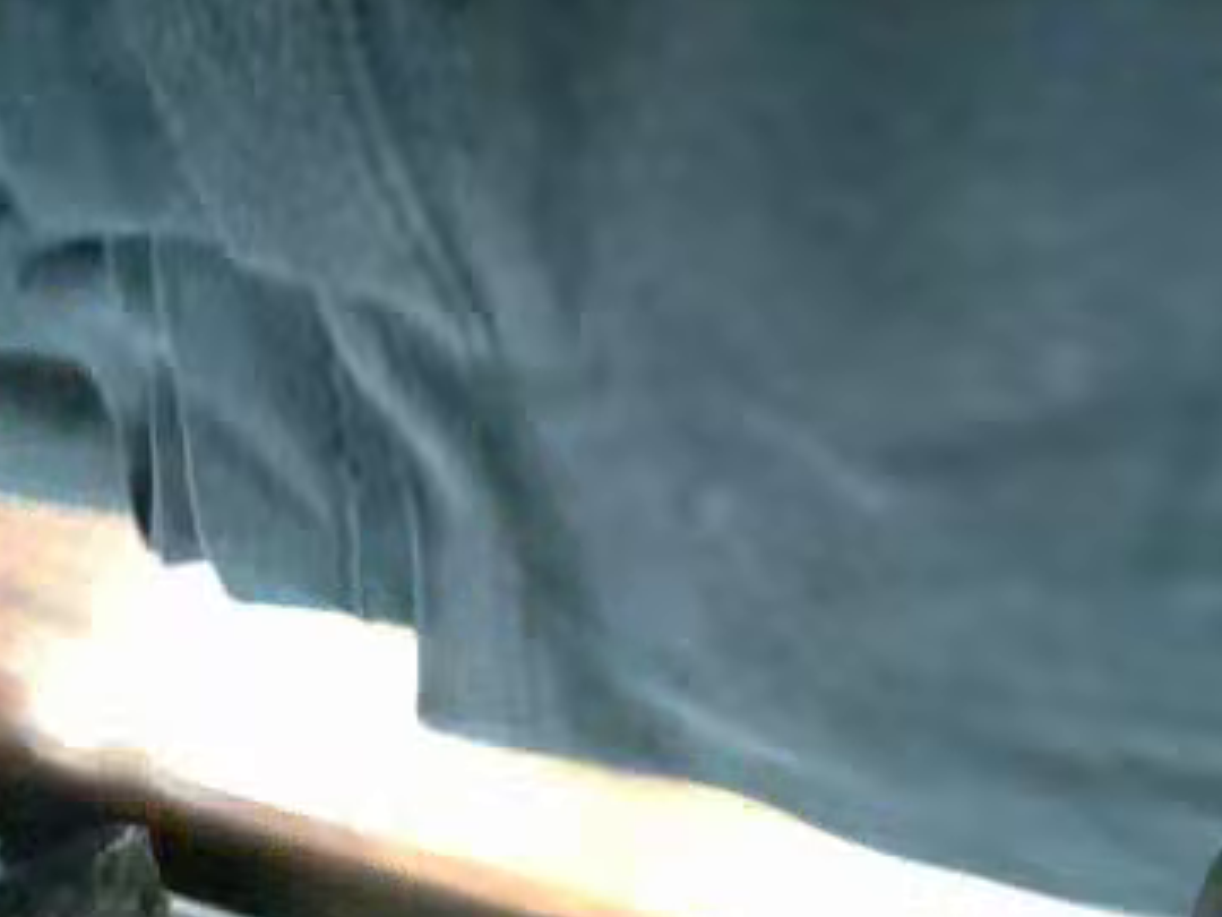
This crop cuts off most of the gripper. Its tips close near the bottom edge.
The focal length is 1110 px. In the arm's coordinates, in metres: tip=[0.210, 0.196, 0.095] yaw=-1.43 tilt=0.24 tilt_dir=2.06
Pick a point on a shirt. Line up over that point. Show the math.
Shirt: pixel (894, 358)
Spot straight below the gripper: (832, 377)
Gap right in the picture ≈ 0.011 m
Gap up in the picture ≈ 0.004 m
Picture right, in the arm's axes = (cos(yaw), sin(yaw)) = (cos(-1.43), sin(-1.43)) = (0.140, -0.990)
Picture up, in the arm's axes = (-sin(yaw), cos(yaw)) = (0.990, 0.140)
Move = gap right × picture right + gap up × picture up = 0.011 × (0.140, -0.990) + 0.004 × (0.990, 0.140) = (0.005, -0.010) m
Goal = tip + move = (0.210, 0.196) + (0.005, -0.010) = (0.215, 0.186) m
Length of the move = √(0.005² + (-0.010)²) = 0.011 m
Lined up to begin with (within 0.02 m)? 0.011 < 0.02, so yes
